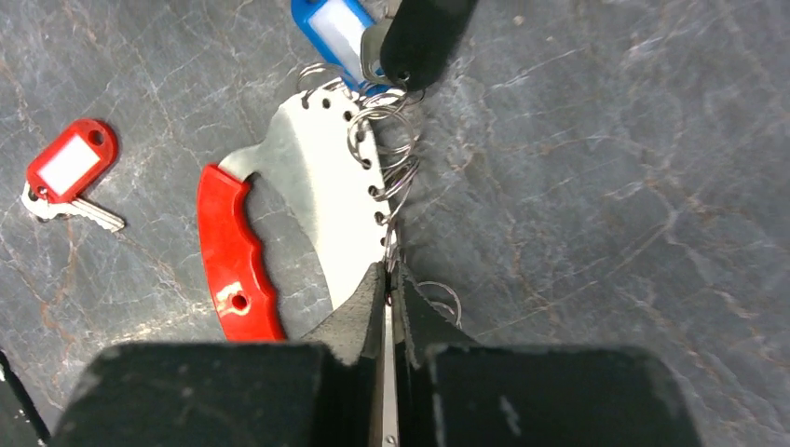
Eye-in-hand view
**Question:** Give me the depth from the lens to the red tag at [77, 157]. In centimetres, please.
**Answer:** The depth is 17.6 cm.

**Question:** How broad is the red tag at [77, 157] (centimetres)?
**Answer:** My estimate is 2.4 cm.

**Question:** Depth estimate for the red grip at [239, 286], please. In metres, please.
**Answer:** The camera is 0.173 m from the red grip at [239, 286].

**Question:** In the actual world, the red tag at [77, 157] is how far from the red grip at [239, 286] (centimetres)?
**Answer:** Roughly 9.2 cm in a straight line.

